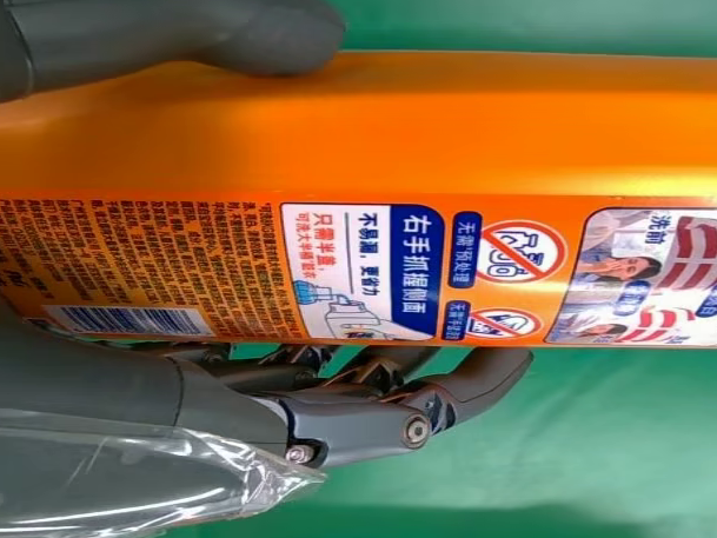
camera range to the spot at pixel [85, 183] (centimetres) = 9.8
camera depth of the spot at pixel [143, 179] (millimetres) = 97
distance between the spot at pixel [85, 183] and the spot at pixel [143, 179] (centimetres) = 1.2
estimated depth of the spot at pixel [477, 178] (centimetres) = 9.2
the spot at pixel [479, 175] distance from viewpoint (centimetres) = 9.2
